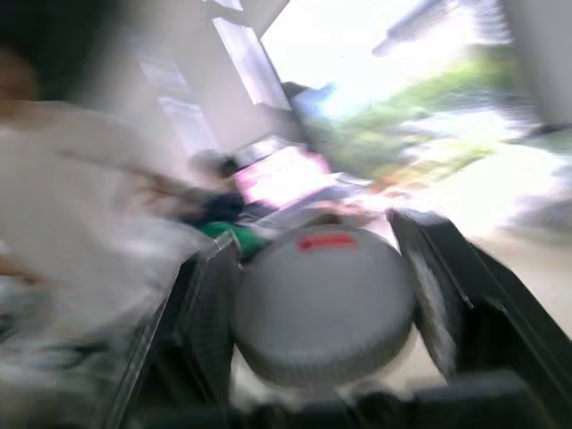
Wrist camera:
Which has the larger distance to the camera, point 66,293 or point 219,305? point 66,293
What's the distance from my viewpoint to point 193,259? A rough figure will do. approx. 86 millimetres
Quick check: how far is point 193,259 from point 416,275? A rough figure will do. approx. 53 millimetres
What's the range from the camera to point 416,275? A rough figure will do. approx. 81 millimetres
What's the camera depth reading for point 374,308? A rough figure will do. approx. 78 millimetres
